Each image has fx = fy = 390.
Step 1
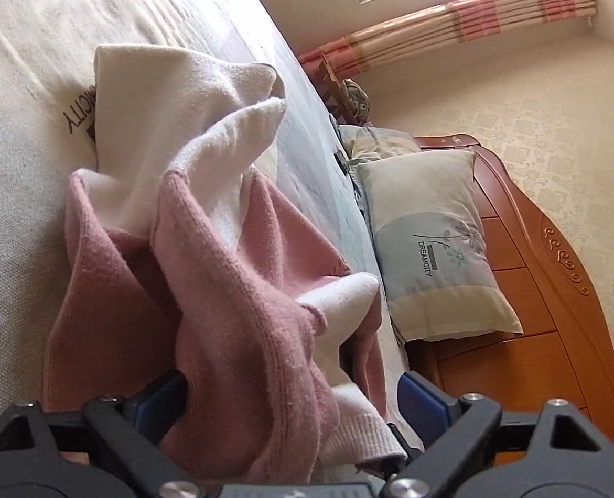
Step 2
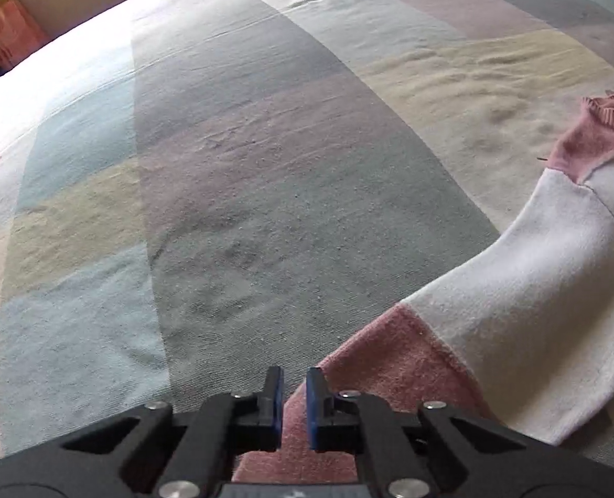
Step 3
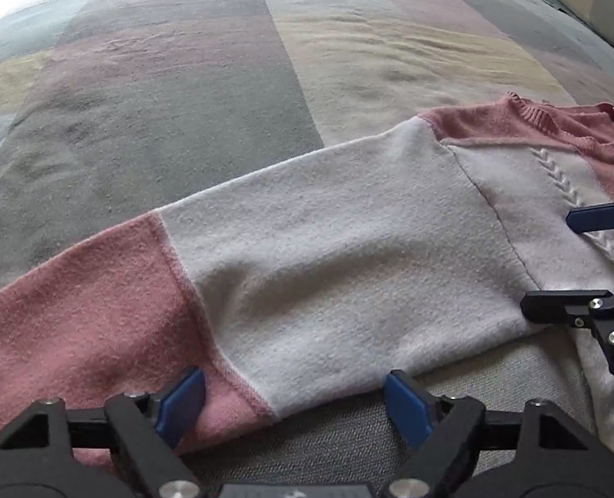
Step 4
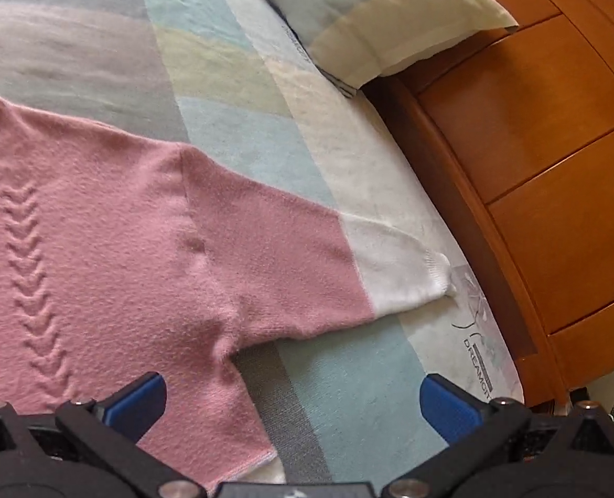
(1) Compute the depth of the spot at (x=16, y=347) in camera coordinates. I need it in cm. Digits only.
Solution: 14.3
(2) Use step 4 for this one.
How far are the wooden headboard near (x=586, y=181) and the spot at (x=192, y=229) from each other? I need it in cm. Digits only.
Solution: 64.2
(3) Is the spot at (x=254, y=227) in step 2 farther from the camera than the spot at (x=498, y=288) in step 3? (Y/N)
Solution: Y.
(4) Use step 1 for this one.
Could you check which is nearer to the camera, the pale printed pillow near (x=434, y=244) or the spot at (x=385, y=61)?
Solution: pale printed pillow near (x=434, y=244)
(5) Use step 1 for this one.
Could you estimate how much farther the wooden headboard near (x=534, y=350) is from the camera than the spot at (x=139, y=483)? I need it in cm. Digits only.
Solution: 88.5
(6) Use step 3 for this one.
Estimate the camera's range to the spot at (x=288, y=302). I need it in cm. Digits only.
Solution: 17.3
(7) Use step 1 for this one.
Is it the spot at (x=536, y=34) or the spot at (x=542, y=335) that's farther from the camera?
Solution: spot at (x=536, y=34)
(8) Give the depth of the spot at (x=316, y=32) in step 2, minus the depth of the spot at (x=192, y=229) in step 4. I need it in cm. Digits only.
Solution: 20.4
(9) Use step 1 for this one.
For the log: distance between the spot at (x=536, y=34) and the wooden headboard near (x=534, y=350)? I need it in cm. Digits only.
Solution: 235.8
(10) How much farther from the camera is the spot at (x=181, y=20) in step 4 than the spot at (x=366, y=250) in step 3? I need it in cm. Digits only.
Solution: 21.2
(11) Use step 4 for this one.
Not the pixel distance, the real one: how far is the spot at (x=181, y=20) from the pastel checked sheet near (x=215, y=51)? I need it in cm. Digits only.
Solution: 6.4
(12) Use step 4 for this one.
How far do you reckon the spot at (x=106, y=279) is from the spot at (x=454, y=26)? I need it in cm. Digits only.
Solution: 63.6
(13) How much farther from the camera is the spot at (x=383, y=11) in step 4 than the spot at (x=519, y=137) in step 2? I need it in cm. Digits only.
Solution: 25.2
